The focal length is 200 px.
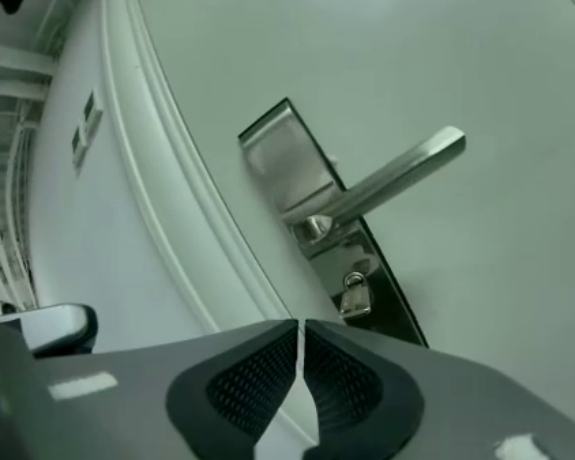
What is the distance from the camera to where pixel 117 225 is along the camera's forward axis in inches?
13.32

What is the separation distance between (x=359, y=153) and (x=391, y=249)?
99 millimetres

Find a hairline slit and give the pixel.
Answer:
(300, 330)

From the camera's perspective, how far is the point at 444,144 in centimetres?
9.9

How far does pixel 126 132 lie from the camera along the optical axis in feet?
0.831

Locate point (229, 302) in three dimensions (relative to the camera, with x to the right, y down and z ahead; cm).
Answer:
(-7.3, 9.1, 24.7)

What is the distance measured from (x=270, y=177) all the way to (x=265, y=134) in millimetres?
45

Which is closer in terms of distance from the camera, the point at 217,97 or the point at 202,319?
the point at 217,97

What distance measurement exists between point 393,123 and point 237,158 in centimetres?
16.1

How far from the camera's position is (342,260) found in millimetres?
195

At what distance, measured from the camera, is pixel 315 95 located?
6.77 inches

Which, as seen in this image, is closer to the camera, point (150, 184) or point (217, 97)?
point (217, 97)

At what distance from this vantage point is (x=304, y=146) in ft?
0.610

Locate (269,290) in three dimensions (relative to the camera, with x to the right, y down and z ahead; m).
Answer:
(-0.022, 0.071, 0.235)

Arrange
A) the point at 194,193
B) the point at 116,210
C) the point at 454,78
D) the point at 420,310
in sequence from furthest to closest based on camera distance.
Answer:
the point at 116,210, the point at 194,193, the point at 420,310, the point at 454,78

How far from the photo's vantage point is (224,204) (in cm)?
23.6

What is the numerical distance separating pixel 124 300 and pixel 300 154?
49.6 cm

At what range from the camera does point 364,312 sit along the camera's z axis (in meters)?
0.141
